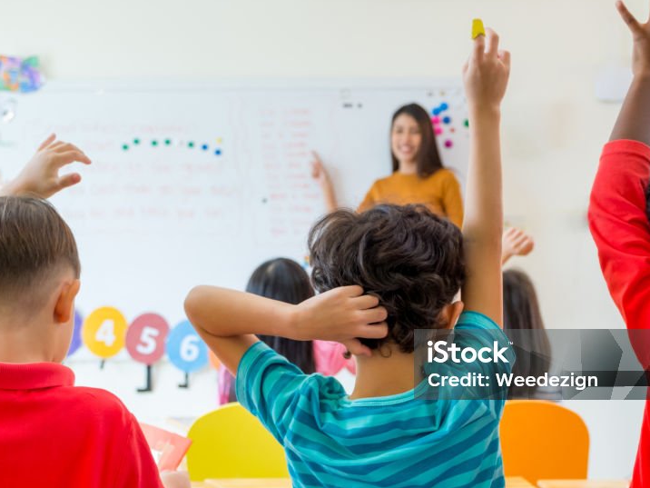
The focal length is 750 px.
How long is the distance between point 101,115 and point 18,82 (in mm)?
380

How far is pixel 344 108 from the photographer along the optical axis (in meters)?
3.16

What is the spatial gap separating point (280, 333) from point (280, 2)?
2484mm

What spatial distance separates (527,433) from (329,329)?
3.91 feet

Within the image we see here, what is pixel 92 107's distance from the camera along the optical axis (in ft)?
10.5

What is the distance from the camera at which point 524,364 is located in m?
1.38

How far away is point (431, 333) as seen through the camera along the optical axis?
99cm

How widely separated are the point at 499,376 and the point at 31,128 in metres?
2.75

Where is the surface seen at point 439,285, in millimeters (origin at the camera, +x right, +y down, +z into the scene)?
(153, 56, 1003)

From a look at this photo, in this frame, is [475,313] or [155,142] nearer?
[475,313]

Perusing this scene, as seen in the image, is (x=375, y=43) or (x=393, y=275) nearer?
(x=393, y=275)

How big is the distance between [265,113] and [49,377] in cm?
231

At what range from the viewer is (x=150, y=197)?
3201 mm

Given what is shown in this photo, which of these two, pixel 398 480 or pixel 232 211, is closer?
pixel 398 480

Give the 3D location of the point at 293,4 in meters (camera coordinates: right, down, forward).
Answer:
(-0.13, -1.01, 3.22)

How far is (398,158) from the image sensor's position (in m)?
3.15

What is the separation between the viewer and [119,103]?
126 inches

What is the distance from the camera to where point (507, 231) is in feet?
10.2

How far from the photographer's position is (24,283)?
3.36 ft

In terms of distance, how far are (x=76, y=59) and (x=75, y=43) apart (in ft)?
0.23

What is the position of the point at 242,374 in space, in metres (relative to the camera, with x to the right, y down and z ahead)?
(-0.12, 0.18, 1.05)
